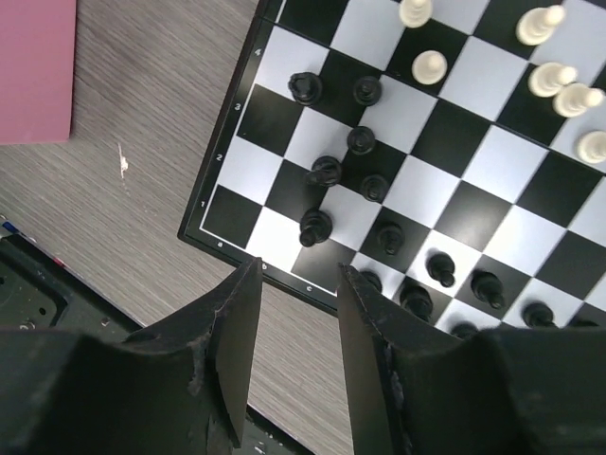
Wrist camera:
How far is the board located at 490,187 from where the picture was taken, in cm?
~19.9cm
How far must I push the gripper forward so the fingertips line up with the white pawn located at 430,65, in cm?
~9.6cm
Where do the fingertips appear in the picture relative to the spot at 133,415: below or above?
Above
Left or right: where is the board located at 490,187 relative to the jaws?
Right
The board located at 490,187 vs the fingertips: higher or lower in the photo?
Higher
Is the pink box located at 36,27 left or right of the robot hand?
Left
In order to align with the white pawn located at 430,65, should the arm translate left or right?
Right
